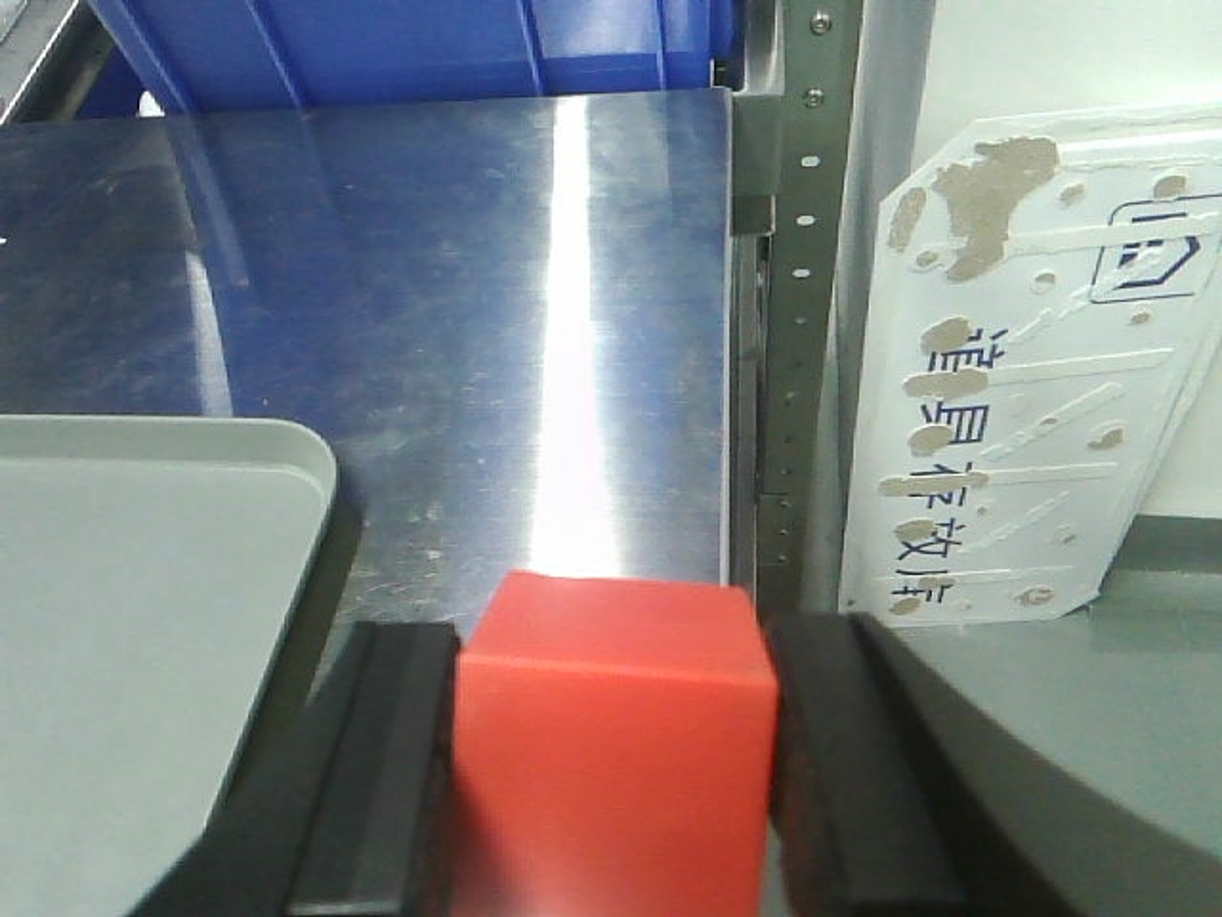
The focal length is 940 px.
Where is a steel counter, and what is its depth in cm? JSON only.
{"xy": [480, 287], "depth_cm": 40.7}
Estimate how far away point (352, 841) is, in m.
0.079
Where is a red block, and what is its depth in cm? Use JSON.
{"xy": [615, 734], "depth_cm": 9.7}
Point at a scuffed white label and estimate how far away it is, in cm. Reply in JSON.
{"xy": [1032, 383], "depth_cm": 87.7}
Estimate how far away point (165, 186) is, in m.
0.482
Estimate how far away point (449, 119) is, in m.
0.498
